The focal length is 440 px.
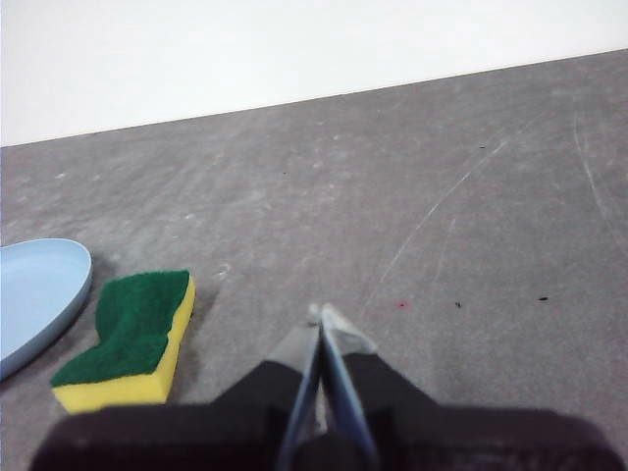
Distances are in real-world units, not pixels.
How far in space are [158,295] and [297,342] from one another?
0.236 m

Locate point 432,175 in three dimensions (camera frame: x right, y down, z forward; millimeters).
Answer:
(113, -60, 452)

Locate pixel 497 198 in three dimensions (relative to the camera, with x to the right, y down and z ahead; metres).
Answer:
(0.155, -0.031, 0.392)

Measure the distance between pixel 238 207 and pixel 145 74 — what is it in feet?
1.449

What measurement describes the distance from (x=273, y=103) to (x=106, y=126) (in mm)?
325

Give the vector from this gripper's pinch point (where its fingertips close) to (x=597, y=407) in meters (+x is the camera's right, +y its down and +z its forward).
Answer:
(0.137, 0.061, 0.087)

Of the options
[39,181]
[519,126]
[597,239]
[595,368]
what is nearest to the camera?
[595,368]

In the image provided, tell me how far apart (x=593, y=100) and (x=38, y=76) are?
2.878ft

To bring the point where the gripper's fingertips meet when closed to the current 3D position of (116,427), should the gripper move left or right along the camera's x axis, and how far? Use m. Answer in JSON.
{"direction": "left", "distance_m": 0.025}

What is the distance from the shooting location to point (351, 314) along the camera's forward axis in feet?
1.009

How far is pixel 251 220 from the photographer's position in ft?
1.467

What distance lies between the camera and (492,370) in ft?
0.820

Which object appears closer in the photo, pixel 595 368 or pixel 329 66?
pixel 595 368

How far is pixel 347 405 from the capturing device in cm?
8.8

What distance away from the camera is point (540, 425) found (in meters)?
0.056

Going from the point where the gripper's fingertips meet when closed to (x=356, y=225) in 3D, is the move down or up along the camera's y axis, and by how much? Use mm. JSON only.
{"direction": "up", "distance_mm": 34}

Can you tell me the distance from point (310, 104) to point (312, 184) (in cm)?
30.3

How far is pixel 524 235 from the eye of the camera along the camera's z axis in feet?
1.124

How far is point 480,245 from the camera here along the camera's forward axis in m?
0.343

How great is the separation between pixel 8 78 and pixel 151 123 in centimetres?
26.5

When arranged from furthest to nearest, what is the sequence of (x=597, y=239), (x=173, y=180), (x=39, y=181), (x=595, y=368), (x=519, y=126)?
(x=39, y=181) → (x=173, y=180) → (x=519, y=126) → (x=597, y=239) → (x=595, y=368)

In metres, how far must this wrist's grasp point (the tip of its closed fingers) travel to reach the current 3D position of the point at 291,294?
0.206

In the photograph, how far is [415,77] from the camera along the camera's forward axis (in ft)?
2.376

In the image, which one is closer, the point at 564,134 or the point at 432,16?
the point at 564,134

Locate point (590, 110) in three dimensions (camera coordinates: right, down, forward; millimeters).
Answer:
(306, -141, 506)

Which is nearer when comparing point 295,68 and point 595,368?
point 595,368

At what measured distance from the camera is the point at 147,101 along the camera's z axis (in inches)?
31.41
